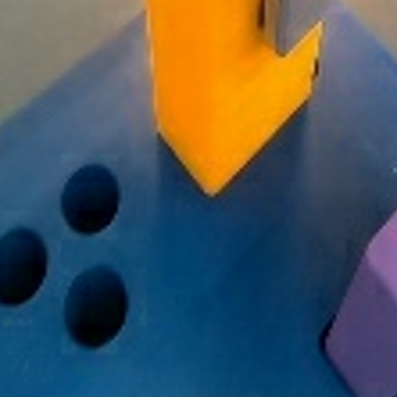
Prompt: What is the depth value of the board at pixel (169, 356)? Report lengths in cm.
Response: 16.4 centimeters

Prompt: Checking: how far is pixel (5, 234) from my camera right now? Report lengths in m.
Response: 0.178 meters

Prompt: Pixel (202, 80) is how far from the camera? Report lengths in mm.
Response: 150 millimeters

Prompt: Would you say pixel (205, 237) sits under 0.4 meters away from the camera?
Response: Yes

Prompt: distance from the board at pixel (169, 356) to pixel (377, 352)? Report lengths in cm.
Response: 5.9 centimeters

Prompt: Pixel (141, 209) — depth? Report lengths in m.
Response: 0.179 meters

